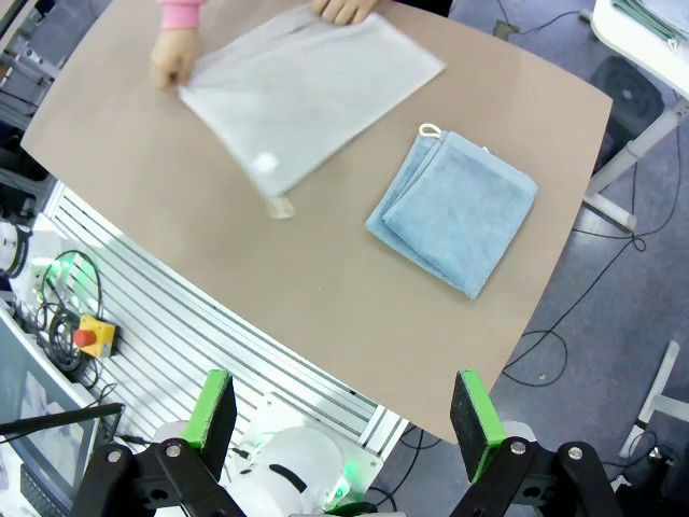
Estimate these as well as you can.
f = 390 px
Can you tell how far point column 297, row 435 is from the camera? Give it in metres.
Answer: around 0.598 m
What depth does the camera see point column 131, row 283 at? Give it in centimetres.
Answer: around 75.7 cm
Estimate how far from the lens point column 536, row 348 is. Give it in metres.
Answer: around 1.276 m
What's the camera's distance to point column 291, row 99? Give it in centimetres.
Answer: around 58.9 cm
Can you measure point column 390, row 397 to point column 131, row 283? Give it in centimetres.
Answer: around 59.8 cm
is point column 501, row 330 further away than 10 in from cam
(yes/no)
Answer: yes
